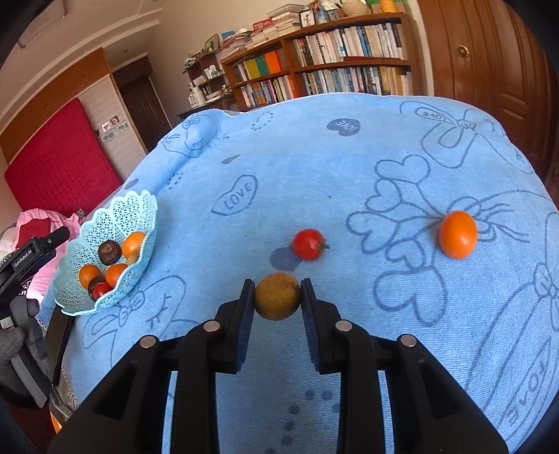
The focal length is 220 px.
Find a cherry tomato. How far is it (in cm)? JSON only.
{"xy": [308, 243], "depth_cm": 17.1}
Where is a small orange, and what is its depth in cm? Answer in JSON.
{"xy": [458, 234], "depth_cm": 12.2}
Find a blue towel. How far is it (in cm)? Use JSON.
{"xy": [314, 157], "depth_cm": 29.1}
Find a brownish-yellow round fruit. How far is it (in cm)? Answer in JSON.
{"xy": [277, 297], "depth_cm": 10.6}
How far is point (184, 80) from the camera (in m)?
2.687
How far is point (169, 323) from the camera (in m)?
0.173
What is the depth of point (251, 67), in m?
1.448
